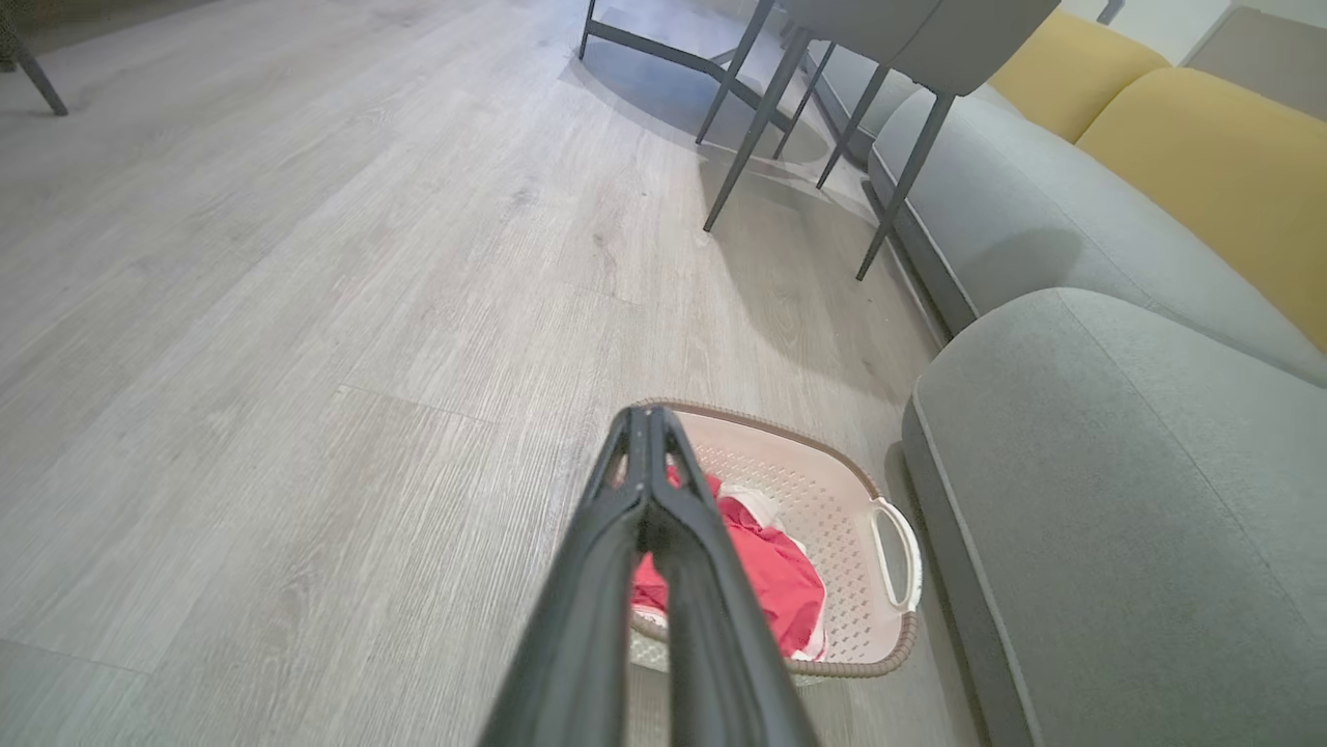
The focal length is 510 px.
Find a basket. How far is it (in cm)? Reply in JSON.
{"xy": [762, 458], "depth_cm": 56.3}
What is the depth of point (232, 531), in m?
0.45
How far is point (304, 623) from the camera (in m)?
0.41
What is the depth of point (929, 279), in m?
1.17
